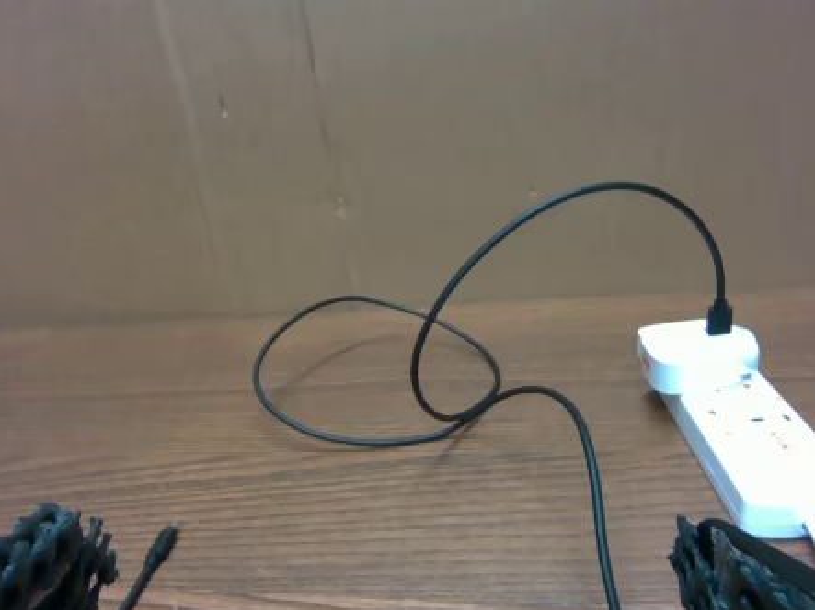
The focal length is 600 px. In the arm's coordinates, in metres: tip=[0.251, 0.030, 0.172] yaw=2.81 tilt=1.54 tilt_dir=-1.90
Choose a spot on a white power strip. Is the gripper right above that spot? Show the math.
White power strip: at (764, 441)
Spot straight below the gripper: below the picture
Gap right in the picture ≈ 0.191 m
Gap up in the picture ≈ 0.208 m
Picture right, in the arm's axes = (cos(yaw), sin(yaw)) = (cos(2.81), sin(2.81)) = (-0.946, 0.326)
Picture up, in the arm's axes = (-sin(yaw), cos(yaw)) = (-0.326, -0.946)
Move = gap right × picture right + gap up × picture up = 0.191 × (-0.946, 0.326) + 0.208 × (-0.326, -0.946) = (-0.248, -0.135) m
Target = tip + move = (0.251, 0.030) + (-0.248, -0.135) = (0.003, -0.105) m
Distance to move = √((-0.248)² + (-0.135)²) = 0.282 m
Lined up (within 0.02 m)? 0.282 ≥ 0.02, so no
